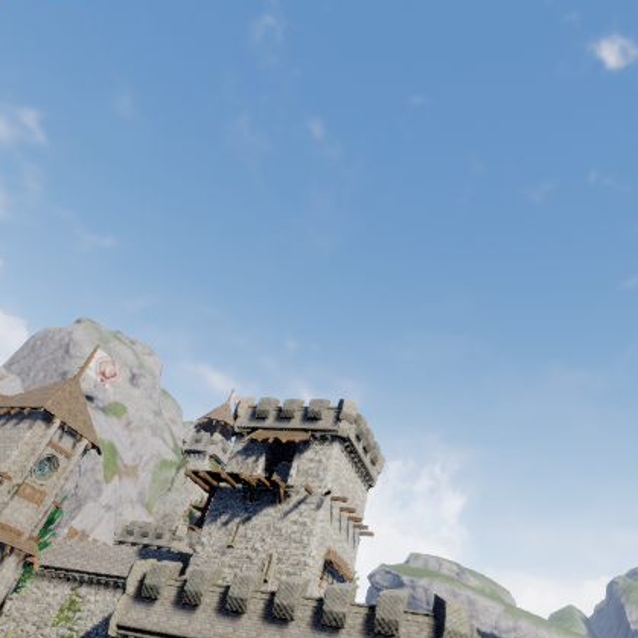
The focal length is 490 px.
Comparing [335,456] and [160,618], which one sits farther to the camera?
[335,456]

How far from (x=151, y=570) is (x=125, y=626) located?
307cm

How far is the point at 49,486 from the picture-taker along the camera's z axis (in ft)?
141

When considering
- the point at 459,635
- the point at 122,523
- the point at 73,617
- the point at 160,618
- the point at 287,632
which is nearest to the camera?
the point at 459,635

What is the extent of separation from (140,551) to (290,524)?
19.7 metres

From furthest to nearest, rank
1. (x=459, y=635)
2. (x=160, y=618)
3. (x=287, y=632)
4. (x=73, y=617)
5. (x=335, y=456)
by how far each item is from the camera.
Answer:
1. (x=73, y=617)
2. (x=335, y=456)
3. (x=160, y=618)
4. (x=287, y=632)
5. (x=459, y=635)

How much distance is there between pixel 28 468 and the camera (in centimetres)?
4087

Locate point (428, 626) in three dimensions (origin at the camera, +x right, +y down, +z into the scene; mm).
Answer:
(5931, 15921, 25308)

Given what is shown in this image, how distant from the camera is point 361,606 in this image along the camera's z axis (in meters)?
27.2

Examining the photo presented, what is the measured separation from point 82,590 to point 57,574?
3979 millimetres

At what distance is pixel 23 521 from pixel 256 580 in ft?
70.7

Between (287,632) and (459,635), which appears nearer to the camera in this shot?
(459,635)

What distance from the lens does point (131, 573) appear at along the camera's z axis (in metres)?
33.1

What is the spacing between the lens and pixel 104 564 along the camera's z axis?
50.2 m

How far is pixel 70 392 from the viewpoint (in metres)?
46.9

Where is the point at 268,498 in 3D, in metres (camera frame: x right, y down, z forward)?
(-3.55, 14.19, 40.06)

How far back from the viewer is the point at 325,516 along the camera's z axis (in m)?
38.1

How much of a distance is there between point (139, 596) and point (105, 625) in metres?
18.8

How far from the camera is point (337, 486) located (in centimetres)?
4049

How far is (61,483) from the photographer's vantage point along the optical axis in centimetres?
4337

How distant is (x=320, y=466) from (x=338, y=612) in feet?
45.6

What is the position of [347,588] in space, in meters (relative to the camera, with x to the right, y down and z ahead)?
(1.90, 14.92, 27.60)
